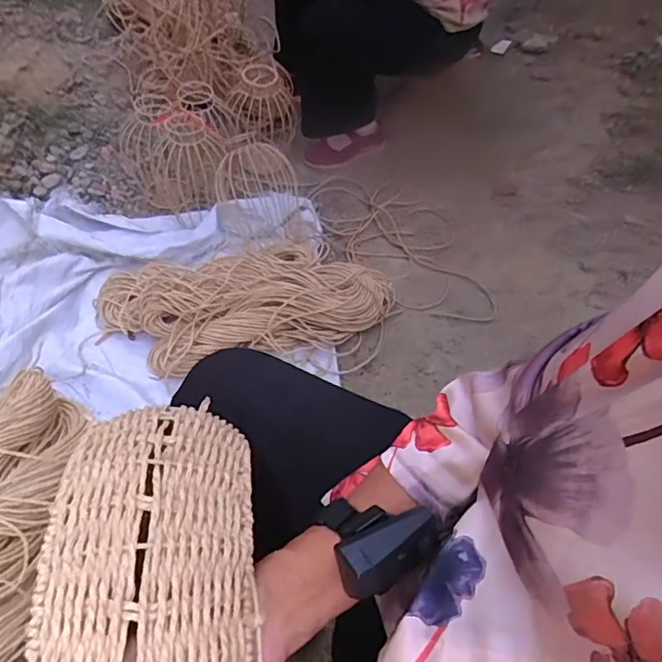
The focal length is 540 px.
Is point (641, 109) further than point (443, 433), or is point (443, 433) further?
point (641, 109)

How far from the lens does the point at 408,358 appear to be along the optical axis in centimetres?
113.2

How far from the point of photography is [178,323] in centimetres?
109.3

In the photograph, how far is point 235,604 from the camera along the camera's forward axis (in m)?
0.325

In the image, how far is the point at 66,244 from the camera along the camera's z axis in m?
1.200

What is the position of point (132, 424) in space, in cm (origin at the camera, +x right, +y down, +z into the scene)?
(-14.8, 7.0, 40.0)

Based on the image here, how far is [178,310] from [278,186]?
55.0 centimetres

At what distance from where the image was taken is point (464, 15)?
4.418ft

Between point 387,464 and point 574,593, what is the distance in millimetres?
183

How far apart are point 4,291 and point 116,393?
1.014 ft

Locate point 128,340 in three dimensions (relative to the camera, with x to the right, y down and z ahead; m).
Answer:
(-0.424, 0.020, 1.119)

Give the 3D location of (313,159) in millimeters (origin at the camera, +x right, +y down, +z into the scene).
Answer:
(-55, -521, 1629)

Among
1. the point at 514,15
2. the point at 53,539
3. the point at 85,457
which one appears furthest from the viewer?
the point at 514,15

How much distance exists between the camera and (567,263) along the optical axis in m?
1.288

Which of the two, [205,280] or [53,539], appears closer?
[53,539]

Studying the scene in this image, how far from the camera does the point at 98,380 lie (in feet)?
3.376

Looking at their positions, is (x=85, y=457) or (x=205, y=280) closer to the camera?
(x=85, y=457)

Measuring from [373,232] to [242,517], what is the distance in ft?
3.604

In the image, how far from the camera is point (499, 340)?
45.27 inches

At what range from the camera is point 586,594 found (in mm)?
229

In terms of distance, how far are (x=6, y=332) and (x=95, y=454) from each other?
2.668 feet

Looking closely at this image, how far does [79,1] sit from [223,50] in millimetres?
998

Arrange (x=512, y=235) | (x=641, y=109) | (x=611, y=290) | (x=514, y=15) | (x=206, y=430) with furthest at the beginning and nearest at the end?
(x=514, y=15)
(x=641, y=109)
(x=512, y=235)
(x=611, y=290)
(x=206, y=430)
